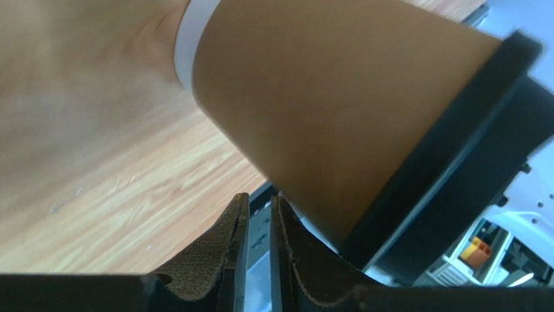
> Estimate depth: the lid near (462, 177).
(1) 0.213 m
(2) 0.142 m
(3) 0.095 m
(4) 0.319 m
(3) 0.095 m
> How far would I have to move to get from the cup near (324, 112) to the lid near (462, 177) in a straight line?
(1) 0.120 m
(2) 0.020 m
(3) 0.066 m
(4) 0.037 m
(4) 0.037 m
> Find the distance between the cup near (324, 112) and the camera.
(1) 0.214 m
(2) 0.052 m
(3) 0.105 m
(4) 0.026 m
(3) 0.105 m
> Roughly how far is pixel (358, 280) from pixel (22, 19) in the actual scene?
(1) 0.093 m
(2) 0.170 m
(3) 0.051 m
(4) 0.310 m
(1) 0.093 m
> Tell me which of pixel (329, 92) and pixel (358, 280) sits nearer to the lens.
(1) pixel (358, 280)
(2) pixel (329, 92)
(1) pixel (358, 280)
